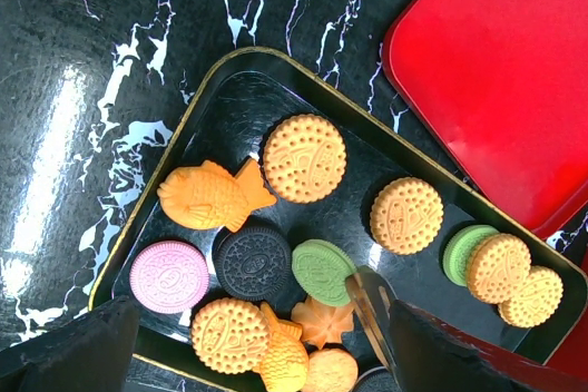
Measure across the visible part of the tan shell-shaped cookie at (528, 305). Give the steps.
Actual span ≈ 4.7 cm
Edges: (512, 324), (556, 274)
Span in pixels = √((556 - 512)² + (324 - 274)²) = 67 px
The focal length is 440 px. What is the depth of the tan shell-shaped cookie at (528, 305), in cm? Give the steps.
Depth = focal length × actual span / span in pixels = 440 × 4.7 / 67 = 30.9 cm
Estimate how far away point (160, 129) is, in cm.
23.1
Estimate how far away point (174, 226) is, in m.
0.25
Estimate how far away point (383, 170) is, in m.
0.27
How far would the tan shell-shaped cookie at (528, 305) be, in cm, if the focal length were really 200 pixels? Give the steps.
Depth = focal length × actual span / span in pixels = 200 × 4.7 / 67 = 14.0 cm
